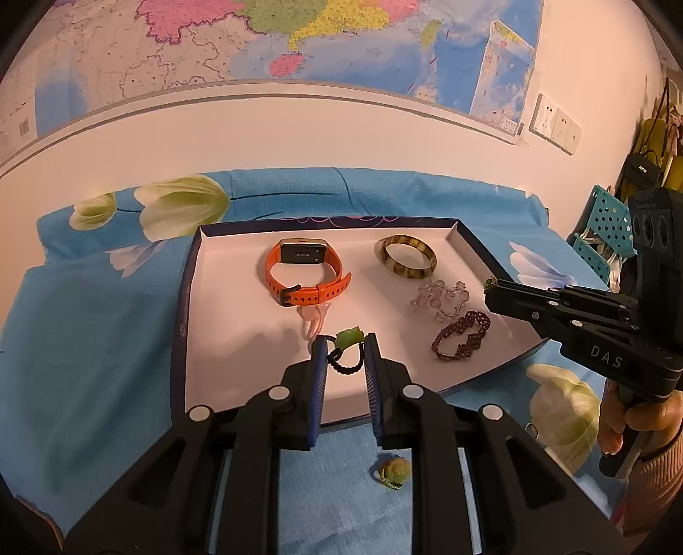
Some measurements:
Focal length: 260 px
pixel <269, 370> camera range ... 0.163 m
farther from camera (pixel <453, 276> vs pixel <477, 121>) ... pixel <477, 121>
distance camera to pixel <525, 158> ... 0.407 m
